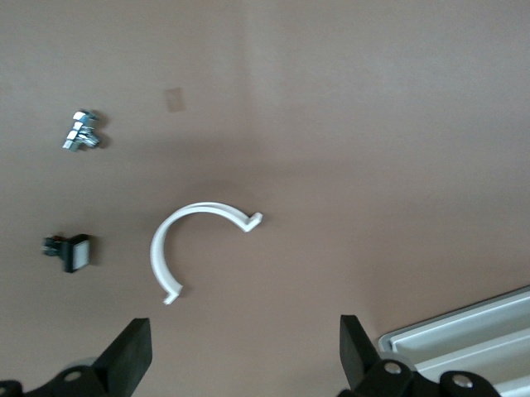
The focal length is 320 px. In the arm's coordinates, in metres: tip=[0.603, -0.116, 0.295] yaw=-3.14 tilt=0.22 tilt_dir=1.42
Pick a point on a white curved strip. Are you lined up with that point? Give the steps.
White curved strip: pixel (233, 214)
Going straight down, the gripper lands at: (266, 182)
Offset right in the image ≈ -0.048 m
Offset up in the image ≈ -0.041 m
Image right, in the arm's axes = (cos(yaw), sin(yaw)) = (cos(-3.14), sin(-3.14)) = (-1.000, -0.002)
Image up, in the arm's axes = (-sin(yaw), cos(yaw)) = (0.002, -1.000)
Move = offset right × image right + offset up × image up = -0.048 × (-1.000, -0.002) + (-0.041) × (0.002, -1.000) = (0.048, 0.041) m
Target = tip + move = (0.603, -0.116) + (0.048, 0.041) = (0.651, -0.075) m
Distance to move = √(0.048² + 0.041²) = 0.063 m
Lined up (within 0.02 m)? 0.063 ≥ 0.02, so no
